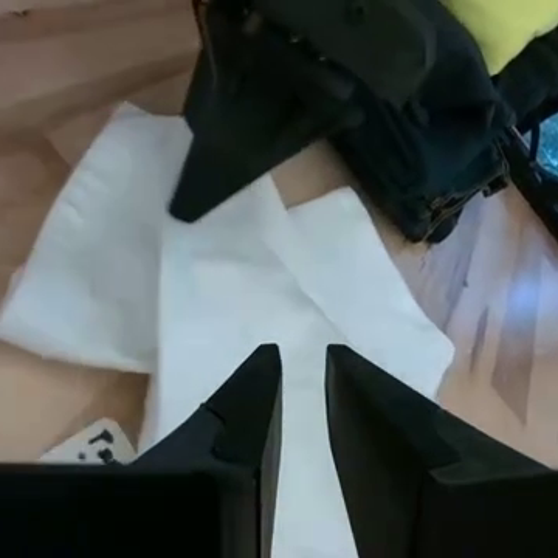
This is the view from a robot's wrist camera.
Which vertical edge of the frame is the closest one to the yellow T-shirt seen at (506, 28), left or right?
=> right
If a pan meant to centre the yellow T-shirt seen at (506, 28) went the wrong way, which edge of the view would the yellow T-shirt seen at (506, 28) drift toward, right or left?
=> right
